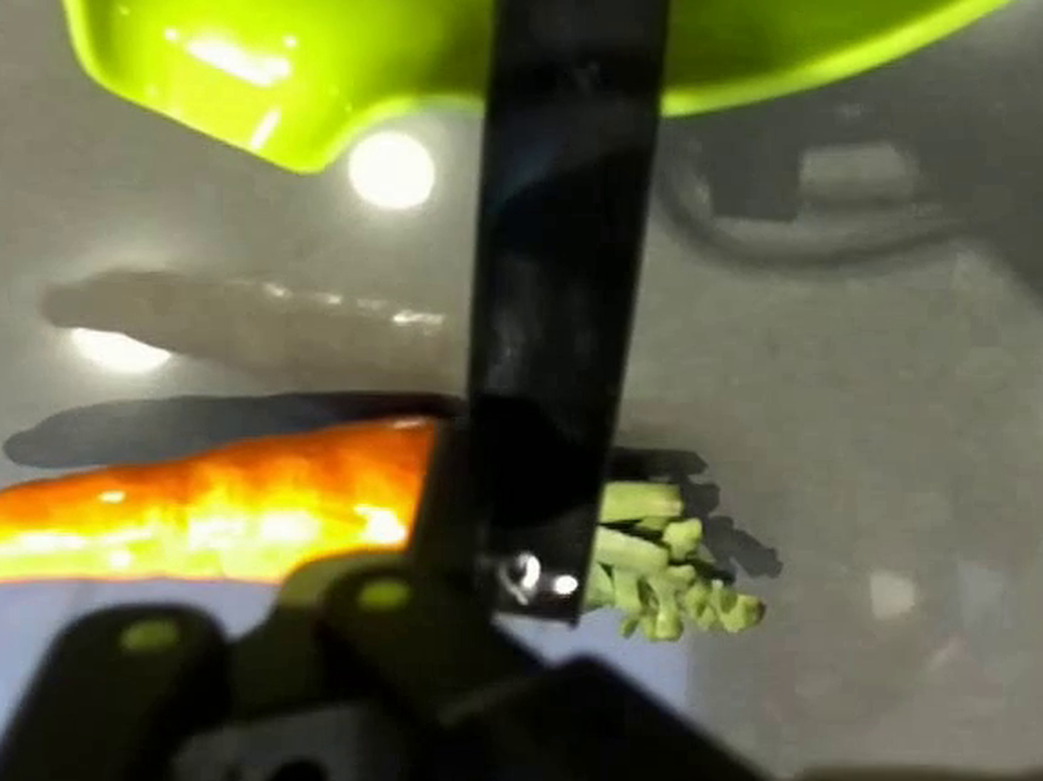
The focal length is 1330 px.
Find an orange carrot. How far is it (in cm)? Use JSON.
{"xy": [233, 513], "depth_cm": 29.4}
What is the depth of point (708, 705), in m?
0.40
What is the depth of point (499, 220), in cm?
15.7
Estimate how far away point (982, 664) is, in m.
0.37
